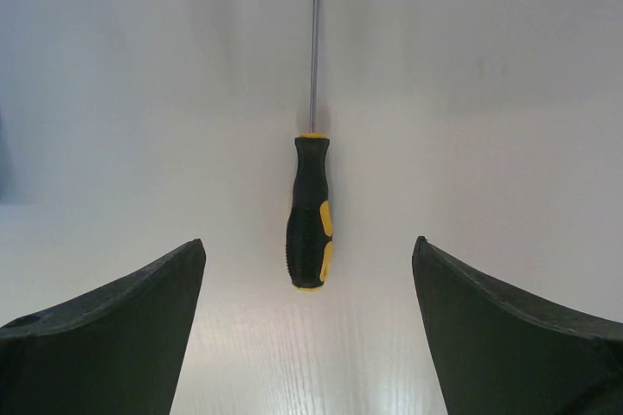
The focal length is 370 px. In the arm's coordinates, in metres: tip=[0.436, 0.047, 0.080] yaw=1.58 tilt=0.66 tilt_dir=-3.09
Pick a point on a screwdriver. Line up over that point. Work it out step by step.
Screwdriver: pixel (309, 245)
Where the gripper would land: (311, 219)
Offset right in the image ≈ -0.001 m
Offset up in the image ≈ -0.014 m
Image right, in the arm's axes = (cos(yaw), sin(yaw)) = (cos(1.58), sin(1.58)) = (-0.009, 1.000)
Image up, in the arm's axes = (-sin(yaw), cos(yaw)) = (-1.000, -0.009)
Move = offset right × image right + offset up × image up = -0.001 × (-0.009, 1.000) + (-0.014) × (-1.000, -0.009) = (0.014, -0.001) m
Target = tip + move = (0.436, 0.047) + (0.014, -0.001) = (0.450, 0.046) m
Distance to move = √(0.014² + (-0.001)²) = 0.014 m
Lined up already (within 0.02 m)? 0.014 < 0.02, so yes
